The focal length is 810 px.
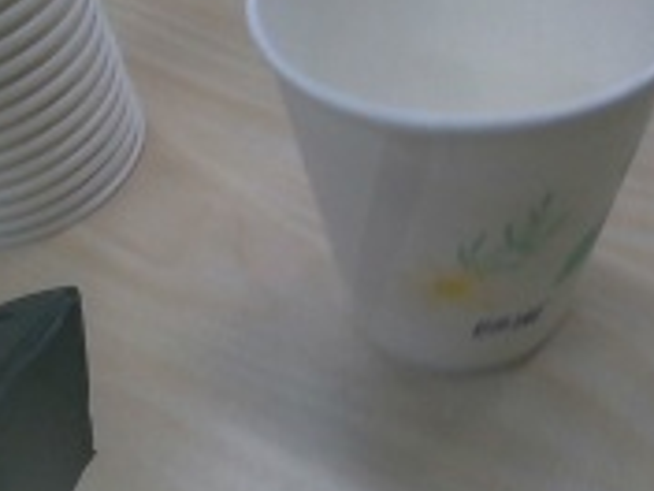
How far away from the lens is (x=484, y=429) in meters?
0.167

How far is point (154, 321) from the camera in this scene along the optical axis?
19.4cm

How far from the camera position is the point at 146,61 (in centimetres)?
26.1

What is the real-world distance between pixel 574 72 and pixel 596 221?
0.122 feet

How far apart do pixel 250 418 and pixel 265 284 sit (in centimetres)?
3.6

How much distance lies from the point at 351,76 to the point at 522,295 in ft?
0.189

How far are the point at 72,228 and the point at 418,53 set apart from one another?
10.3 centimetres

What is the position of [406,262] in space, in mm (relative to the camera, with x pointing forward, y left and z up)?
(146, -14, -3)

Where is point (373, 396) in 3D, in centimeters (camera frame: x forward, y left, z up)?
(17.5, -1.0, -3.3)

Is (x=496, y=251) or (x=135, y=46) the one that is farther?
(x=135, y=46)

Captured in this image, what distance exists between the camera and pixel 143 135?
0.765 ft

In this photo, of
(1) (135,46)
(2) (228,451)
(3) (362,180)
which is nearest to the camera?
(3) (362,180)

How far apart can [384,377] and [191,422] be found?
0.043 metres

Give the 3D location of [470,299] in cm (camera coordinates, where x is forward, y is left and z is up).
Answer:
(15.1, -2.7, -1.0)

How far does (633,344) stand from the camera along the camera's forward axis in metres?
0.177

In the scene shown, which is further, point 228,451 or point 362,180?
point 228,451

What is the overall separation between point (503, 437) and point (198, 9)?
18.2 centimetres

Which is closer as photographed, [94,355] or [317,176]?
[317,176]

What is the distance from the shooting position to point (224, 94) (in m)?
0.247

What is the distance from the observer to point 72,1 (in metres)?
0.191

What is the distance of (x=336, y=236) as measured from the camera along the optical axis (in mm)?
155

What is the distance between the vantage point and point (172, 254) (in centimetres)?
20.7

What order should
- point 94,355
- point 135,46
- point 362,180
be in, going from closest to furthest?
point 362,180
point 94,355
point 135,46
